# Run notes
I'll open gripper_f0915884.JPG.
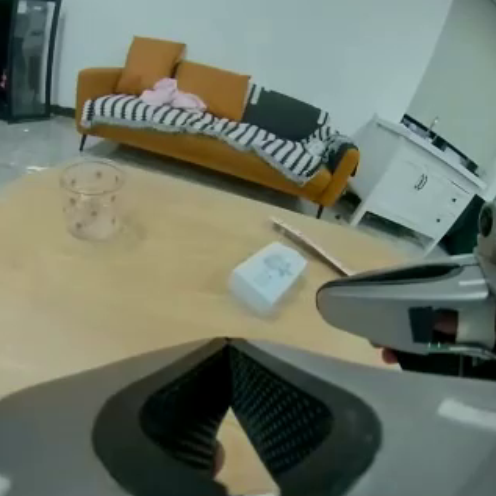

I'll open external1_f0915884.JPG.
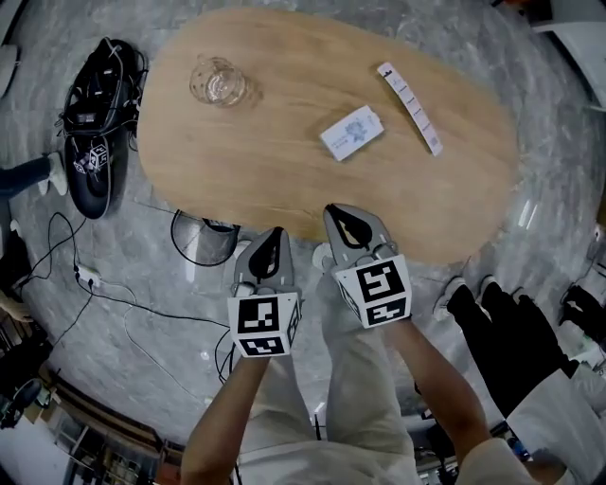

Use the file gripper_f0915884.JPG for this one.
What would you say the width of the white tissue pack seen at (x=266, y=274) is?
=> 2.8 inches
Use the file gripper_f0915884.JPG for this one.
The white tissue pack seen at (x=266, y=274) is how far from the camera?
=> 12.3 inches
